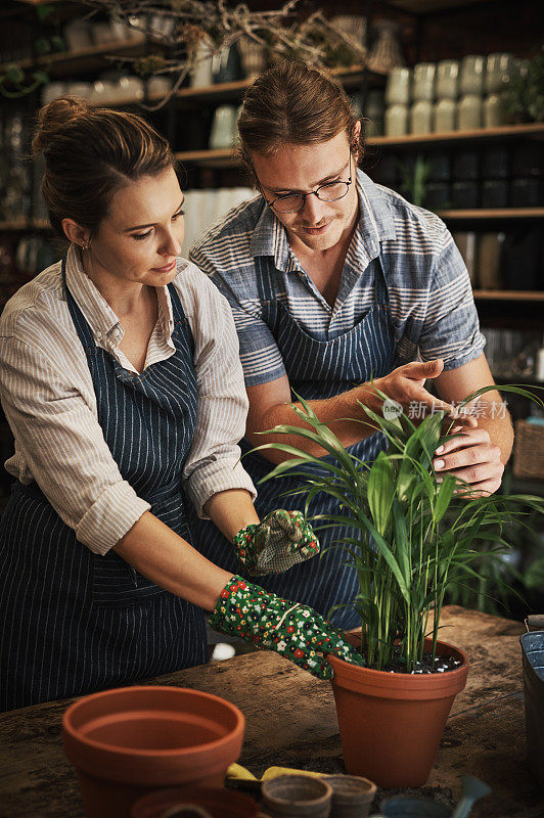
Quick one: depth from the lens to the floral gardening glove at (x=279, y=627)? 1.8 meters
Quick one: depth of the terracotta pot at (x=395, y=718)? 1.7 meters
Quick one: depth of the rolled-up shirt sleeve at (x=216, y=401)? 2.1 meters
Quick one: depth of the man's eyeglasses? 2.1 meters
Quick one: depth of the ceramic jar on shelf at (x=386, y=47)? 4.7 meters
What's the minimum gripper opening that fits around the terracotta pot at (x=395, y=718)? 0.2 meters
